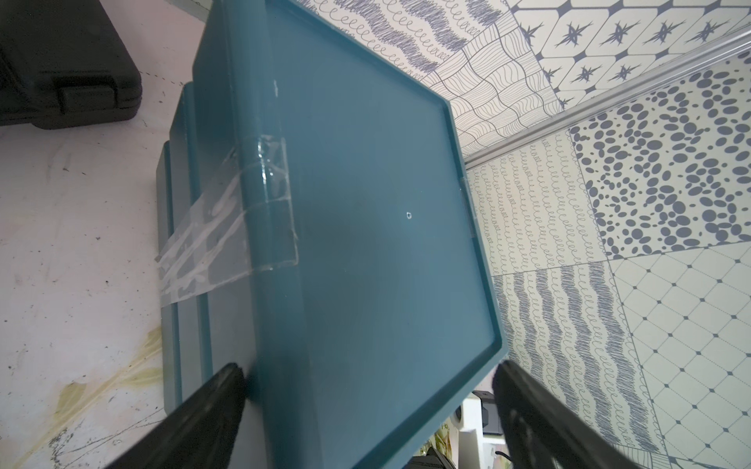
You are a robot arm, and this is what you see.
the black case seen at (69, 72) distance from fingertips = 281 mm
